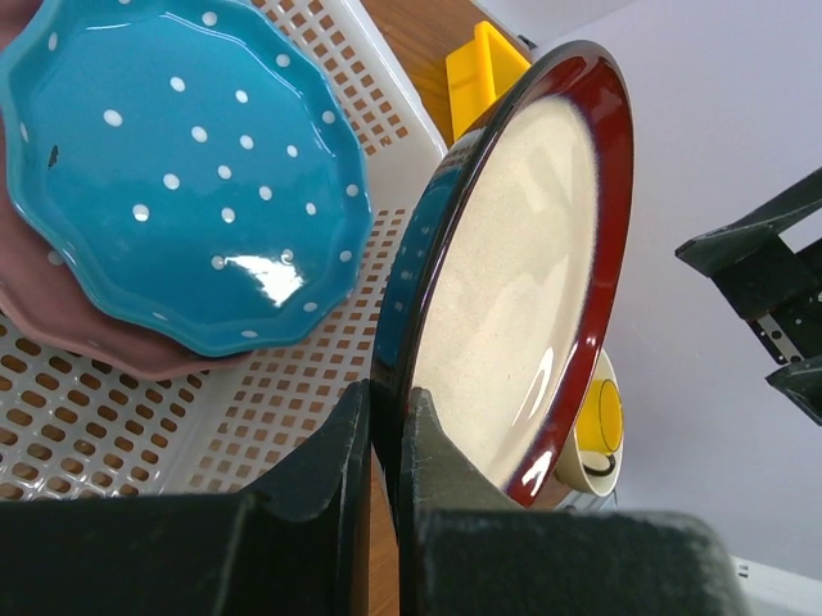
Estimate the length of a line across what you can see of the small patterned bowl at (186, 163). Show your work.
Physical size: about 18.9 cm
Opposite edges: (8, 178), (364, 178)
Size in the image = 364 - 8 = 356 px
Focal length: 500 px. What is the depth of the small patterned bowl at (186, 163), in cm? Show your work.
Depth = focal length * physical size / size in the image = 500 * 18.9 / 356 = 26.5 cm
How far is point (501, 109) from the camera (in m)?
0.122
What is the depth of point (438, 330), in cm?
15.4
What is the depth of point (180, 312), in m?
0.243
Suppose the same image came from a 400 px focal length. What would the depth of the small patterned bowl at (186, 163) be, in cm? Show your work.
Depth = focal length * physical size / size in the image = 400 * 18.9 / 356 = 21.2 cm
